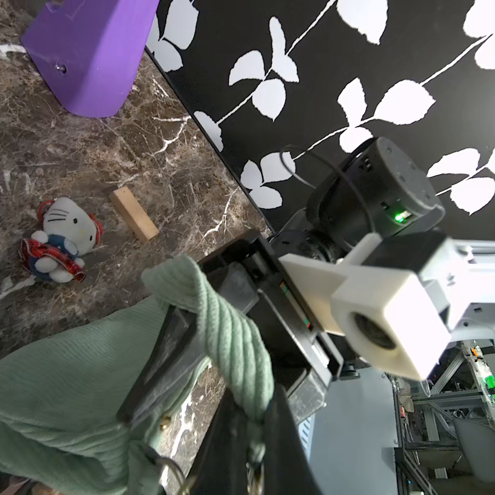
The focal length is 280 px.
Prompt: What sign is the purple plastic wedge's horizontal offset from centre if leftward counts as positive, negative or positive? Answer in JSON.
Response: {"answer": "positive"}

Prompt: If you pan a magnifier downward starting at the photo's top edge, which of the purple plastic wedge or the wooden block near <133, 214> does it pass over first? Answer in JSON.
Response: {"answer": "the purple plastic wedge"}

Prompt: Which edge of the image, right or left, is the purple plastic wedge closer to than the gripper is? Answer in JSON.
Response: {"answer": "left"}

